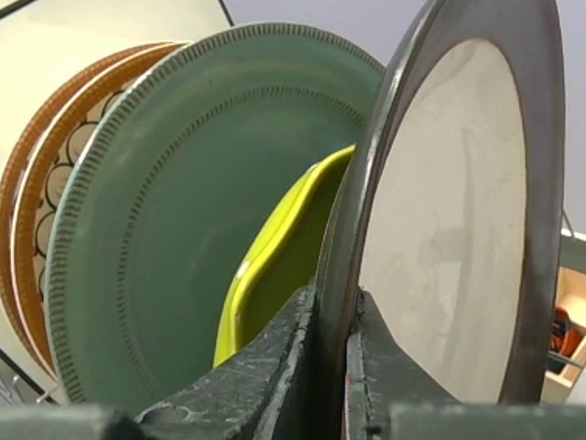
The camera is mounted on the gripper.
<question>camera to pixel (22, 24) distance pls</question>
<answer>Around 12.0 inches</answer>
<question>Of the two, pixel (537, 226) and pixel (246, 3), which one is farther back?</question>
<answer>Pixel (246, 3)</answer>
<question>At what distance from the camera does pixel (537, 378) appear?</question>
<answer>Around 10.3 inches</answer>
<question>For the log: distance between pixel (45, 182) and pixel (22, 24)?</question>
<answer>Around 3.5 inches</answer>
<question>I'd like to know how much farther pixel (104, 33) is than pixel (45, 182) from where the camera is.</question>
<answer>Around 2.2 inches</answer>
